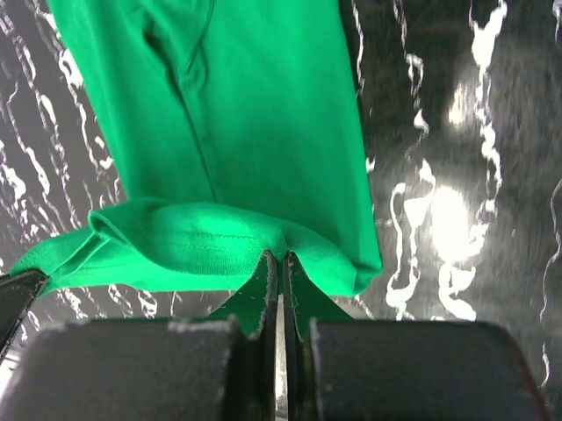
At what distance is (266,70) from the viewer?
9.14 inches

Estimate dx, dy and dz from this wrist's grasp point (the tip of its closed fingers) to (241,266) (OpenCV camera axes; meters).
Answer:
(-0.020, 0.007, 0.024)

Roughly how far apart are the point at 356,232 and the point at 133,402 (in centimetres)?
23.8

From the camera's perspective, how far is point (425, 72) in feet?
0.666

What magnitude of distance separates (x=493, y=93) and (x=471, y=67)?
0.019 metres

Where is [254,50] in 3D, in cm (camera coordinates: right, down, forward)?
(-2.0, -11.0, 23.0)

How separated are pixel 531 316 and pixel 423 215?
0.105 m

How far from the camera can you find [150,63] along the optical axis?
0.840 ft

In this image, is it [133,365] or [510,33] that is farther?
[510,33]

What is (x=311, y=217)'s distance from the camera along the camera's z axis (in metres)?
0.264

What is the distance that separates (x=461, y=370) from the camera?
0.102ft

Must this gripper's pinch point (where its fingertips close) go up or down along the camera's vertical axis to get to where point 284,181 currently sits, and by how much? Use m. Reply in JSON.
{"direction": "up", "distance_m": 0.044}

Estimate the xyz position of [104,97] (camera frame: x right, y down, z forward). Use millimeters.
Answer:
(-150, -97, 284)

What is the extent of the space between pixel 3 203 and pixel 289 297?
0.492 meters

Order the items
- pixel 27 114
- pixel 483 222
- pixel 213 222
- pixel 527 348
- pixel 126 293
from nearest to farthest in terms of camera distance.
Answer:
pixel 213 222, pixel 483 222, pixel 527 348, pixel 27 114, pixel 126 293

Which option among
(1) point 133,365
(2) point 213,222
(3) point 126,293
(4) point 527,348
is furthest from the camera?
(3) point 126,293

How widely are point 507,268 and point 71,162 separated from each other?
40.1 cm

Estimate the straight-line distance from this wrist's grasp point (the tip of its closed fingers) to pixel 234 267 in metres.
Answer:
0.035

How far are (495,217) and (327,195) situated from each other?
111mm

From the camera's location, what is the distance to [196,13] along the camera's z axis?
231 mm

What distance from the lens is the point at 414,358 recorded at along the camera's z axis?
0.105 ft

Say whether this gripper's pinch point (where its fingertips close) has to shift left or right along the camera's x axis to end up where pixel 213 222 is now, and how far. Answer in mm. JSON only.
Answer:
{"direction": "left", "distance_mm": 35}

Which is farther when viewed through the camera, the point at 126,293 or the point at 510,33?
the point at 126,293

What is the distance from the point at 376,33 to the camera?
20.4cm

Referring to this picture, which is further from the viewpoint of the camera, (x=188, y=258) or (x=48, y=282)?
(x=48, y=282)

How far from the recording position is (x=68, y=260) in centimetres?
23.5

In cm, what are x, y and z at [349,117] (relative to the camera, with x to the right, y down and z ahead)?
(4.2, -6.3, 22.5)
